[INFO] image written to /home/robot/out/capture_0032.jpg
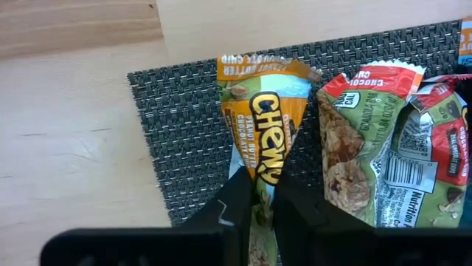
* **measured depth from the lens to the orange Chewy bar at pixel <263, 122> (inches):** 3.4
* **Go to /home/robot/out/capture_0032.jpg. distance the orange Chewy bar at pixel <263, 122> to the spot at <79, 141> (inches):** 3.5
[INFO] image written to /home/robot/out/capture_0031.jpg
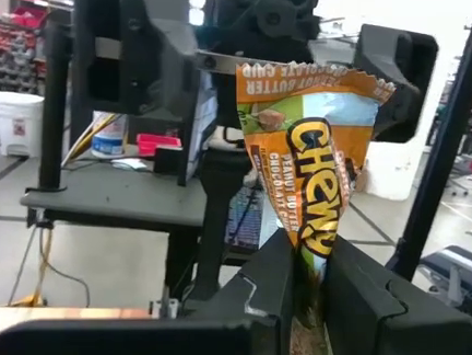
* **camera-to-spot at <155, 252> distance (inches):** 98.3
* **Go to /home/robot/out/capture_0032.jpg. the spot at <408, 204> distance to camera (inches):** 4.4
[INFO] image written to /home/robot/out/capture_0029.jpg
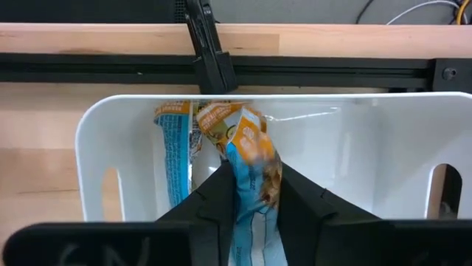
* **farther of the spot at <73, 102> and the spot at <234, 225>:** spot at <73, 102>
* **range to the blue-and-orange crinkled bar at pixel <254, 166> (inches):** 3.3
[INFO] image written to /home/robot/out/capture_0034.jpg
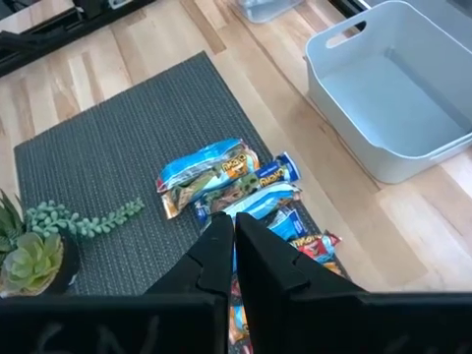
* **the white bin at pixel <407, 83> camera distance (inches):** 17.4
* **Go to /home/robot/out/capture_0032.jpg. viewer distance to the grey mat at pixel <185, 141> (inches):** 4.5
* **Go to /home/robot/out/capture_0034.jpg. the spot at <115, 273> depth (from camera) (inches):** 15.2
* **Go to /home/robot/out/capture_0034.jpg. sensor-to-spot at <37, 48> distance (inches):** 22.6
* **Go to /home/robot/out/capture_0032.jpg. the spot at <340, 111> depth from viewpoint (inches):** 3.8
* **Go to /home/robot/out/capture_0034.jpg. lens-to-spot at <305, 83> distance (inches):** 18.6
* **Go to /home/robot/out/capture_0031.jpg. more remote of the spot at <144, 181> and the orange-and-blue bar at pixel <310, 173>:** spot at <144, 181>
